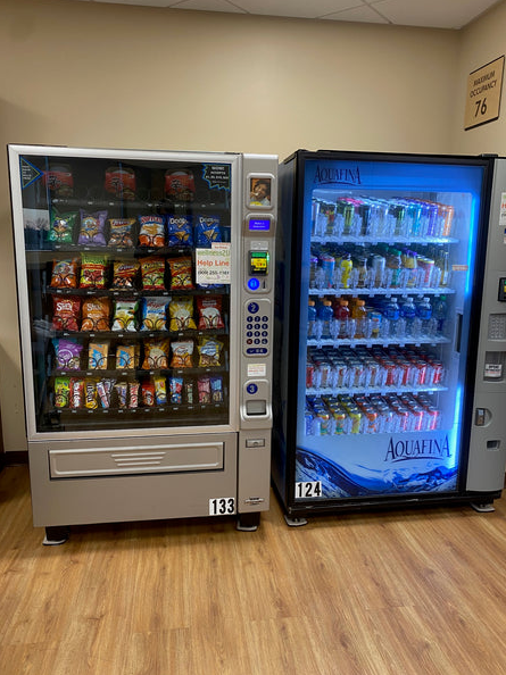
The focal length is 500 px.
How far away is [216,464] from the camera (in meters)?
2.65

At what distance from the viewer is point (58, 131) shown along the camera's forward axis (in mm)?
3100

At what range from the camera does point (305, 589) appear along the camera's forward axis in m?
2.33

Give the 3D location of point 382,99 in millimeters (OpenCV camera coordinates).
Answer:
(857, -1575, 3335)

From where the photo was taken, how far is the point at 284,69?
3.21m

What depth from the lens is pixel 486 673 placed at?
190 centimetres

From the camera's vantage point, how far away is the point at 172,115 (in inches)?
125

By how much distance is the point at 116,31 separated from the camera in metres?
3.03

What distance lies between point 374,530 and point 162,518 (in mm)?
1179

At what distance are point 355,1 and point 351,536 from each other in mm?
3011

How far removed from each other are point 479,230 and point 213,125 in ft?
5.70

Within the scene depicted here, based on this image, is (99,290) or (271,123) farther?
(271,123)

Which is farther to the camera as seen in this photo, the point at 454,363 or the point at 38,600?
the point at 454,363

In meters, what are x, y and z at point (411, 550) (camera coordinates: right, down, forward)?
(0.83, 1.12, 2.64)

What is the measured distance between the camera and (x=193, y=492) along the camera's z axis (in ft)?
8.71

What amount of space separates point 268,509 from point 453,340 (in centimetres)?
145

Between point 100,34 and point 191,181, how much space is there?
1.31 m

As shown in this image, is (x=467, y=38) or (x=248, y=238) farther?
(x=467, y=38)

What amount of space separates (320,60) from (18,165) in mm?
2033

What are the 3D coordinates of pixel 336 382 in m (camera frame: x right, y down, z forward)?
(0.48, 0.26, 2.91)

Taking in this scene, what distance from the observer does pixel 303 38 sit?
10.4 ft
